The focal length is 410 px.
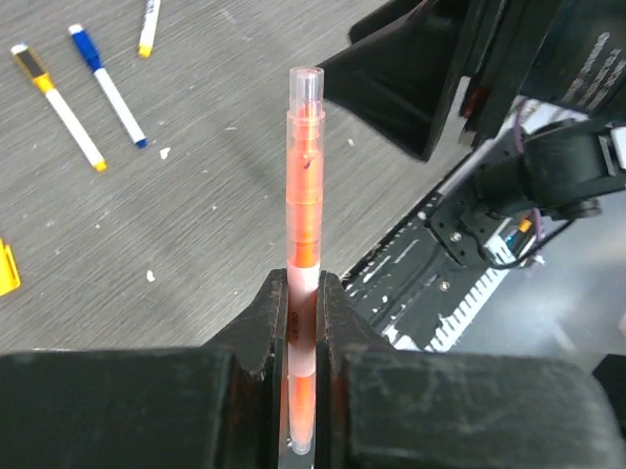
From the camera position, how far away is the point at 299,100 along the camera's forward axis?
0.328 ft

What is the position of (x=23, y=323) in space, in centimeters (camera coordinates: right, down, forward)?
(-21.4, 6.6, 29.7)

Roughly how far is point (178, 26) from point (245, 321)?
36.6cm

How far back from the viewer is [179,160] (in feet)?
1.174

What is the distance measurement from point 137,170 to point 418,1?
0.819ft

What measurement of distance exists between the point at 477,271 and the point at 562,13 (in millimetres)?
348

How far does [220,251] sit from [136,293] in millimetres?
77

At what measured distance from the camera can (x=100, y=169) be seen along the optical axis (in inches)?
12.89

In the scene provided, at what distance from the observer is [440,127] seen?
0.192m

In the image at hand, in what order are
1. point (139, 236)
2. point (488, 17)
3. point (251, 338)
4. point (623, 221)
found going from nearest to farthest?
point (251, 338) < point (488, 17) < point (139, 236) < point (623, 221)

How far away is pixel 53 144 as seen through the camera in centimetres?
32.1

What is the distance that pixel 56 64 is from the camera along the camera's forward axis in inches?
12.98

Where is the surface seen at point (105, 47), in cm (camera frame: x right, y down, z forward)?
(-17.8, -16.0, 34.7)

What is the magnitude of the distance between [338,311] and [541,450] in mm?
74

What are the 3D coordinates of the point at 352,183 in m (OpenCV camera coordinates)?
(0.041, -0.052, 0.422)

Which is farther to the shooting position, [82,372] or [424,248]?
[424,248]

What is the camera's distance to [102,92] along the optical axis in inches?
13.41

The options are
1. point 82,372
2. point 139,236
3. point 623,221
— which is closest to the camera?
point 82,372

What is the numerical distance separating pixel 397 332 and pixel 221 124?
0.264 meters

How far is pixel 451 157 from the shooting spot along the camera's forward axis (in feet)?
1.571

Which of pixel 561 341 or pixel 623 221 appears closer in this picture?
pixel 561 341

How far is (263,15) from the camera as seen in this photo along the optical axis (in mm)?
410

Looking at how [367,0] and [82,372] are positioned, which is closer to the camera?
[82,372]
